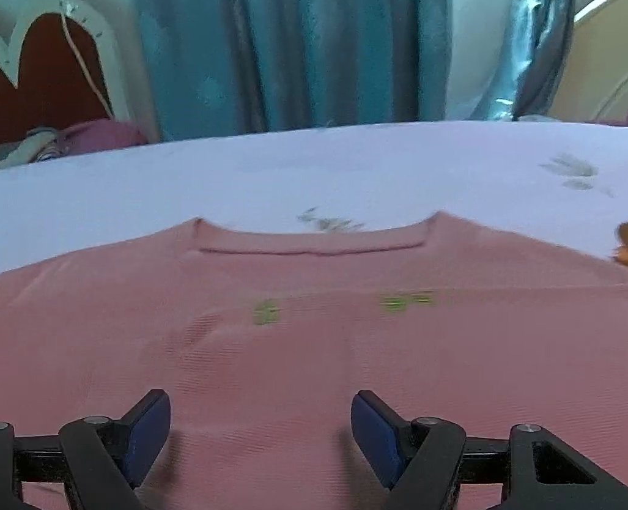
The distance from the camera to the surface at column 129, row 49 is 118.5 centimeters.
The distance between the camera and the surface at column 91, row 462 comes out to 6.9 centimeters.
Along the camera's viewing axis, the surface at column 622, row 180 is 34.5 centimeters out.
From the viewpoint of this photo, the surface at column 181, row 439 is 17.7 centimeters away.
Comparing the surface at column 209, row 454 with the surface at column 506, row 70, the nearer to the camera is the surface at column 209, row 454.
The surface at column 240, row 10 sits 108.0 centimeters from the camera.
